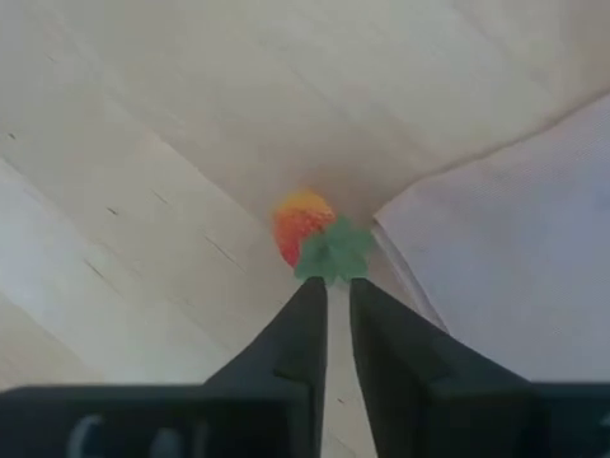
The pale folded cloth at x=562, y=229 lies at roughly 123mm from the camera.
The point at x=271, y=378 lies at roughly 57mm from the camera.
The point at x=220, y=325 lies at roughly 155mm from the camera.
The small red strawberry at x=301, y=225 lies at roughly 131mm from the camera.
The point at x=414, y=112 lies at roughly 133mm from the camera.
The point at x=304, y=256 lies at roughly 131mm from the camera.
The depth at the point at x=150, y=233 is 154mm.
